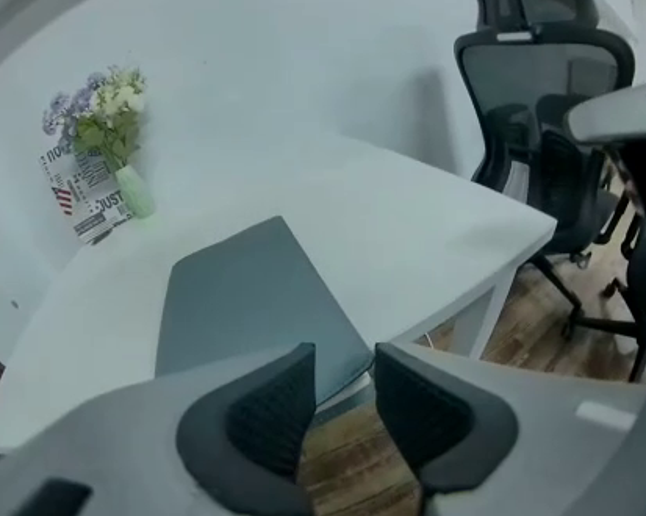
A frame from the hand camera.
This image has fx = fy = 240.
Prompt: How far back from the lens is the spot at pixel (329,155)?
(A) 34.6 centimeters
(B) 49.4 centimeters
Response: B

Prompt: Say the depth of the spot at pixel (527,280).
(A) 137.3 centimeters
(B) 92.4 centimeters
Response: B

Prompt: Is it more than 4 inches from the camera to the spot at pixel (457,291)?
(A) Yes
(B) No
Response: A

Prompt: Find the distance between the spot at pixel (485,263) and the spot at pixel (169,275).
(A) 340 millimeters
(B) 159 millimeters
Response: A

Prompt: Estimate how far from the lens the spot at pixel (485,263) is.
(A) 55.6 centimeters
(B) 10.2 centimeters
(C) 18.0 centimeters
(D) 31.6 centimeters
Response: C

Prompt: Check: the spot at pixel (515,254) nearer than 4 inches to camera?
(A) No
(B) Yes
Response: A

